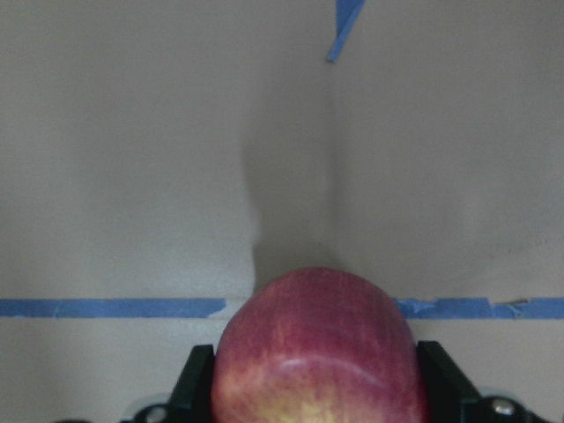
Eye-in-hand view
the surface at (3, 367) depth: 8 inches
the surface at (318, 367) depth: 4 inches
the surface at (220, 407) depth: 5 inches
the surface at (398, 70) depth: 6 inches
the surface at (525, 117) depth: 6 inches
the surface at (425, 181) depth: 6 inches
